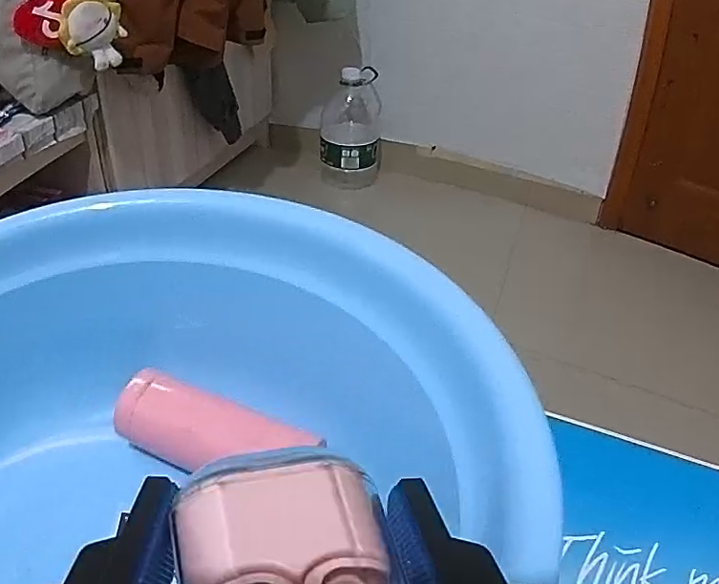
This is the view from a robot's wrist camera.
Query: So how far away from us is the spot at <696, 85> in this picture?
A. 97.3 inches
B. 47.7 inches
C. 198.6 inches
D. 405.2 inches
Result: B
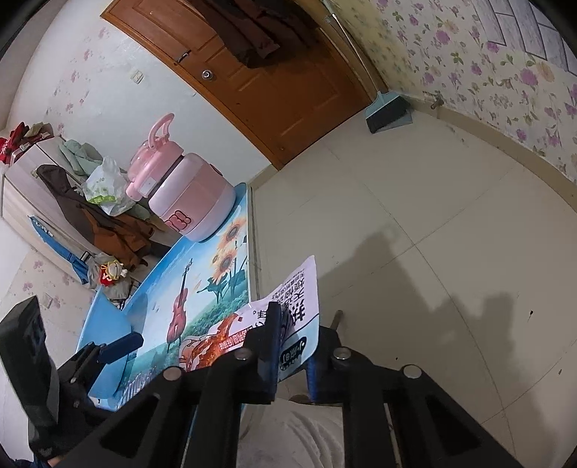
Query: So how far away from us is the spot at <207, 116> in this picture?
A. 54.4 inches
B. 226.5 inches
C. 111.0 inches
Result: A
